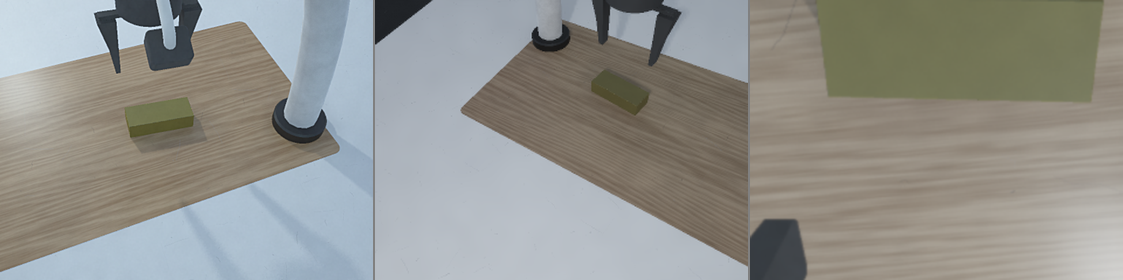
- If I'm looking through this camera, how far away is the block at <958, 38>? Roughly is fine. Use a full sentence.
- The camera depth at the block at <958, 38> is 20 centimeters.
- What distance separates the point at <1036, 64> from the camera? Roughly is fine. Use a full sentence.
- From where the picture was taken, the point at <1036, 64> is about 21 centimeters away.
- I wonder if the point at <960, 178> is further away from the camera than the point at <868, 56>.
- Yes
